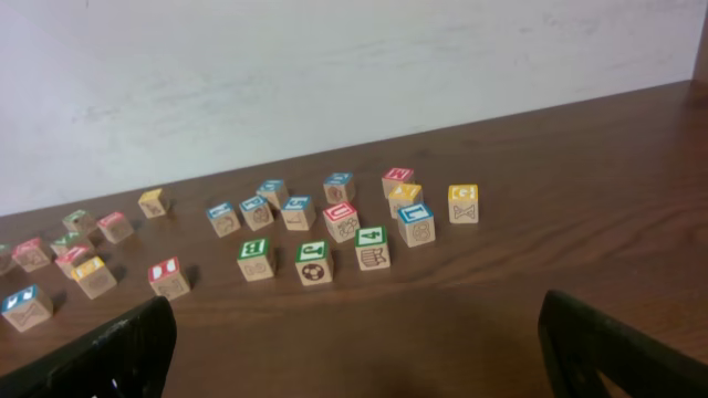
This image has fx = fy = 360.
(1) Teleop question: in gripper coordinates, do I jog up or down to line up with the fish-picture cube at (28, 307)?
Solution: It's down in the gripper's frame.
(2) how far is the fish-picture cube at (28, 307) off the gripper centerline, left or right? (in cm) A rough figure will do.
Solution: Maybe 34cm left.
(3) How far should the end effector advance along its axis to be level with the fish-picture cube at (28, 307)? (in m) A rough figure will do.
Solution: Roughly 0.21m.
